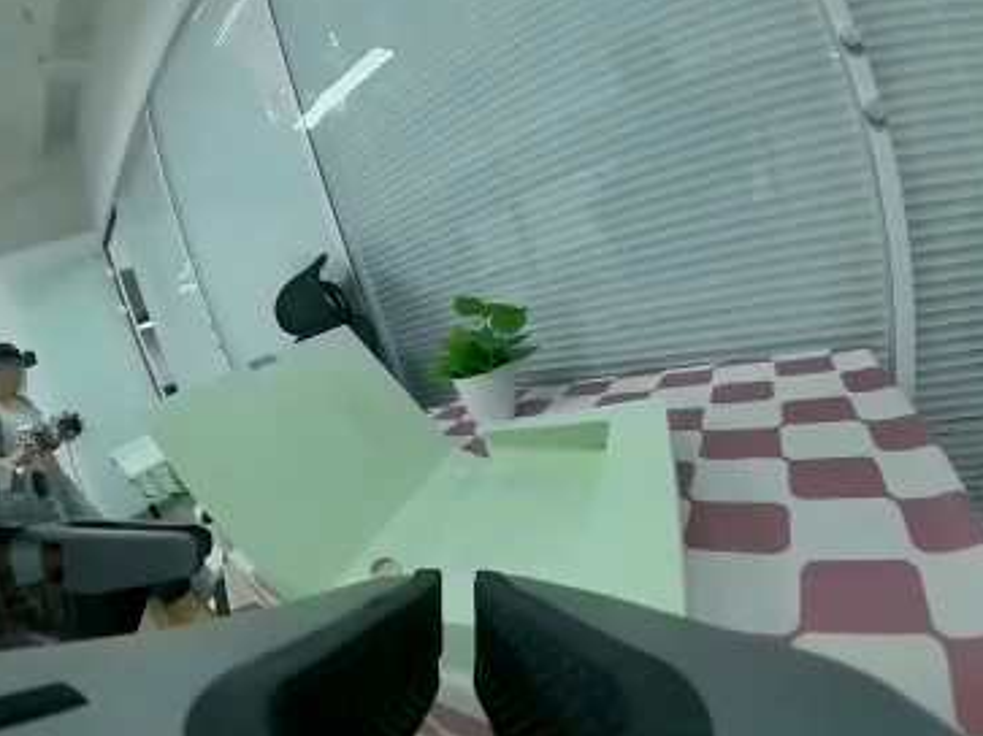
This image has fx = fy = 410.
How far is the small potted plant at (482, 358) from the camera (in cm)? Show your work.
True span ≈ 18.2 cm
Edges: (468, 409), (498, 305)
Apparent span = √((498 - 468)² + (409 - 305)²) = 108 px
Depth = focal length · true span / apparent span = 410 · 18.2 / 108 = 69.1 cm
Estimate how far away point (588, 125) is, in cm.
61.7
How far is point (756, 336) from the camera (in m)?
0.580
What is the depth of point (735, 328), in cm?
59.8
